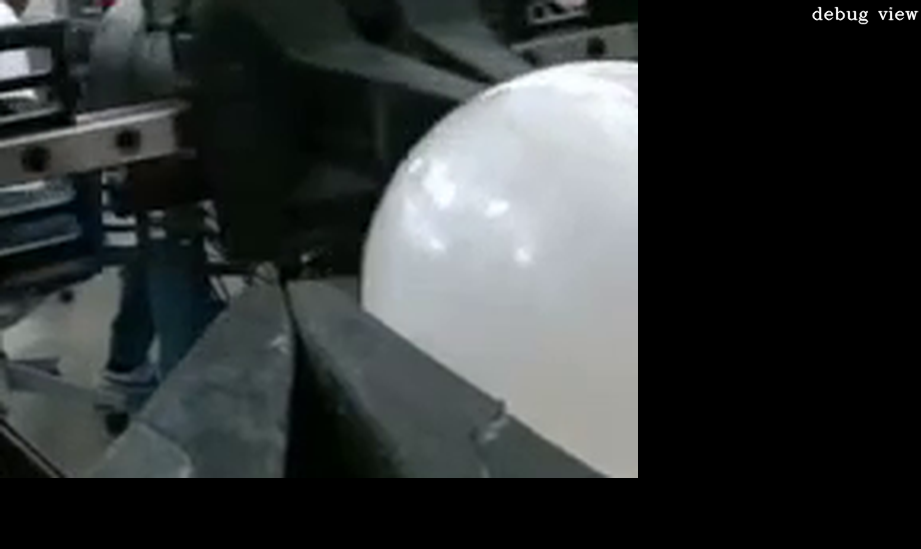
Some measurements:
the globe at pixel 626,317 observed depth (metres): 0.120
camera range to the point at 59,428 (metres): 2.508
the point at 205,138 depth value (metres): 0.214
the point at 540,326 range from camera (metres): 0.120
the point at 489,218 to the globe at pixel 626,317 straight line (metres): 0.018
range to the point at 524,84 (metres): 0.136
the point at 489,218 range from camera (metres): 0.125
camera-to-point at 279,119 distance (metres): 0.206
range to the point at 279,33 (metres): 0.203
